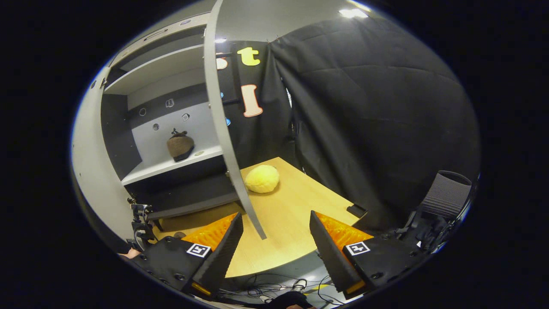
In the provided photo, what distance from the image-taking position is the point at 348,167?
82.8cm

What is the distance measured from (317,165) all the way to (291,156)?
0.946ft

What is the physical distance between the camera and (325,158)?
3.224 ft

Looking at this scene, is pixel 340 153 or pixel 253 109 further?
pixel 253 109

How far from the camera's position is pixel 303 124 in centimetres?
109.8

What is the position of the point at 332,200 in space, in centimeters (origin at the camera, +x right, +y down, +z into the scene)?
(25.4, 21.2, 54.1)

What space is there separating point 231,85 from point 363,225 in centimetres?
167.4

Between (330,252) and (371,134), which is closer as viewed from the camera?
(330,252)

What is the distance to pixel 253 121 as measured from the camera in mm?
1073

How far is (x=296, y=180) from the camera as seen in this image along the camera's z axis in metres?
0.733

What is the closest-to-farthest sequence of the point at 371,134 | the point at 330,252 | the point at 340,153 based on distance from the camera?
the point at 330,252 → the point at 371,134 → the point at 340,153

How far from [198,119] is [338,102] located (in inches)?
32.31

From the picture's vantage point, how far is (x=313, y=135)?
1.024 metres

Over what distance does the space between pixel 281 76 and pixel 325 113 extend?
60.1cm

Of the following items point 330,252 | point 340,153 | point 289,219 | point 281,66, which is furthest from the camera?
point 281,66

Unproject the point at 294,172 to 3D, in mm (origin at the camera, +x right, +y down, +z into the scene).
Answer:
(117, 99, 820)

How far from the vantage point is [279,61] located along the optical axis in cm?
99.3

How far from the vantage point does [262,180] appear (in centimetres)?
65.8

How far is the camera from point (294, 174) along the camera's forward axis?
798mm

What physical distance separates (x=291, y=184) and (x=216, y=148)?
437mm

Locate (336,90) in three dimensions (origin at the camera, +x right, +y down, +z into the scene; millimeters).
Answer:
(393, -485, 704)

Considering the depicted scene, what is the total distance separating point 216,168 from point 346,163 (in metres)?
0.811

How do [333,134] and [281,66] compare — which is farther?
[281,66]
